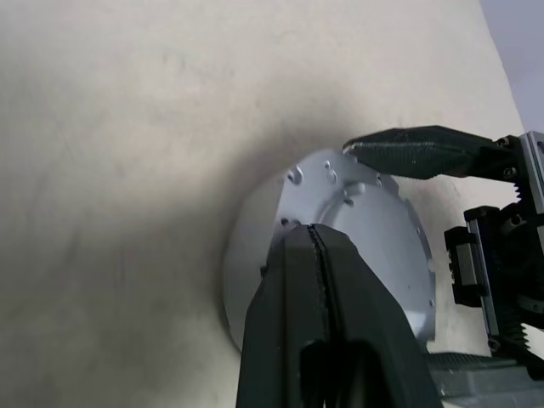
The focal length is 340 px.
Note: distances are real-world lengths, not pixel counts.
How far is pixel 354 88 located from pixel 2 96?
0.571 ft

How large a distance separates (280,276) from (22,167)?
0.254 ft

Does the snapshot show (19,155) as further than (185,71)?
No

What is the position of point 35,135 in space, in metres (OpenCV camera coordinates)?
(-0.068, -0.020, 0.095)

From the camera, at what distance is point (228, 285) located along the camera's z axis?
0.112 m

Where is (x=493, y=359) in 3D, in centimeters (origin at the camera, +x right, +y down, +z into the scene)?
(7.9, 5.5, 11.8)

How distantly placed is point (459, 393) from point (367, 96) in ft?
0.555

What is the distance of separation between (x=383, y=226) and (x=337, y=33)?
5.54 inches

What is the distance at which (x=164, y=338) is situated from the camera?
10.2cm

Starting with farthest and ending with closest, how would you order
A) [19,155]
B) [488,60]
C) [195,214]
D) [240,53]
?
[488,60] → [240,53] → [195,214] → [19,155]

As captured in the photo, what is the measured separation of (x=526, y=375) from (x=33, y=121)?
182 mm

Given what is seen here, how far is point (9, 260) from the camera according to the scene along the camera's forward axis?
8.5 cm

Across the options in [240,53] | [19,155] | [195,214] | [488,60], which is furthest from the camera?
[488,60]

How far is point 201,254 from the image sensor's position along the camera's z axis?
0.116 m

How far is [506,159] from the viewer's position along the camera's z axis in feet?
0.475

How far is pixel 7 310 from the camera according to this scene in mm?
82

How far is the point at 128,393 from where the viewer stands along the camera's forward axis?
9.3 centimetres

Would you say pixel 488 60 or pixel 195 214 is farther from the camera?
pixel 488 60

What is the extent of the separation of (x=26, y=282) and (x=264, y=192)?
2.88 inches

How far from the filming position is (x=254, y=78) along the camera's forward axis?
15.5 cm

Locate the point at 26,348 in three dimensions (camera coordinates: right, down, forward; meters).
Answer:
(-0.062, 0.036, 0.083)

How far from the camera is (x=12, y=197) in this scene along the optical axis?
8.8cm
